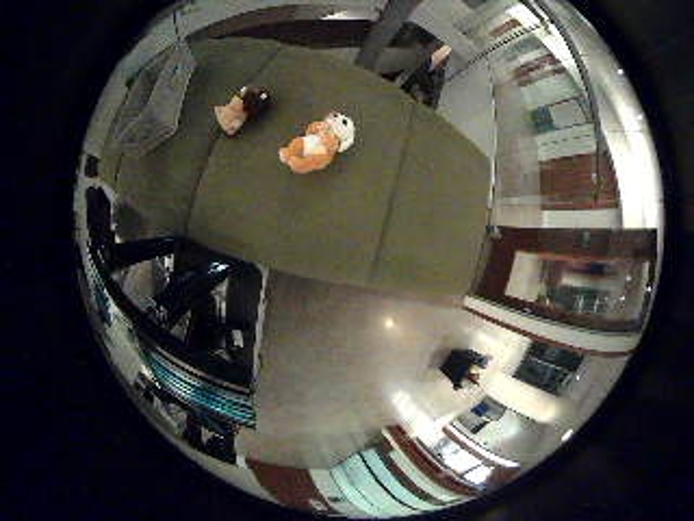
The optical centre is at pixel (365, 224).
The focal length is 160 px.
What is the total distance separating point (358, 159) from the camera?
45.4 cm

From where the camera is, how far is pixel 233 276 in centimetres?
41.1

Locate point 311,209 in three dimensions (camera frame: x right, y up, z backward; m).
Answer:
(-0.143, 0.029, -0.407)

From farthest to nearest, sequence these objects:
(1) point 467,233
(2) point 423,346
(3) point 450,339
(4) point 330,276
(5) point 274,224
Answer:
(3) point 450,339 > (2) point 423,346 > (1) point 467,233 > (4) point 330,276 > (5) point 274,224

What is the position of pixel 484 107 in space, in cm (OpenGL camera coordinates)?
(195.3, 186.6, -191.2)

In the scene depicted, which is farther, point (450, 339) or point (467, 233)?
point (450, 339)

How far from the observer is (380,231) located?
482 mm

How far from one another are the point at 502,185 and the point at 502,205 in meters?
0.27

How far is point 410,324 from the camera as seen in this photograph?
108.8cm

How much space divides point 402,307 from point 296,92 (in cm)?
130.2

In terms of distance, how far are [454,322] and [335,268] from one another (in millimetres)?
1518

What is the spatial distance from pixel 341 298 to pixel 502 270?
1451 mm

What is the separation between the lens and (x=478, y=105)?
206.0cm

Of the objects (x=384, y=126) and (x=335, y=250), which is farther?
(x=384, y=126)

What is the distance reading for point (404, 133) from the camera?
20.41 inches

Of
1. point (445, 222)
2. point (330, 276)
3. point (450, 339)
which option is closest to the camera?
point (330, 276)

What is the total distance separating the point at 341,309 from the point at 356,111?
39.26 inches

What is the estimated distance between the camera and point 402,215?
0.51 m

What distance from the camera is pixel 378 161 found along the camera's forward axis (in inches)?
18.85

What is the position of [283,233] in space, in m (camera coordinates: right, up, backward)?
(-0.212, -0.032, -0.384)

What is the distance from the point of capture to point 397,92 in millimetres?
516

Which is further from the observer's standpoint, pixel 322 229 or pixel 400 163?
pixel 400 163

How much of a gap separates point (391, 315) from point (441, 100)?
185.20 inches
